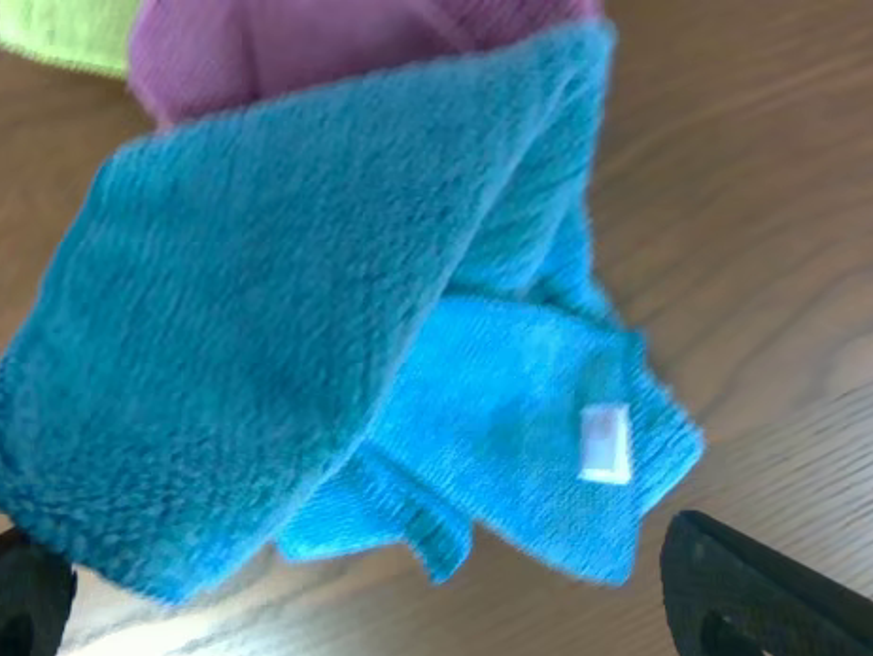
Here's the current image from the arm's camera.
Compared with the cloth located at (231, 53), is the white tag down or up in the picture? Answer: down
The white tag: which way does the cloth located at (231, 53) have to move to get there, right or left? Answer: right
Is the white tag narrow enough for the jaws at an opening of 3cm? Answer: yes
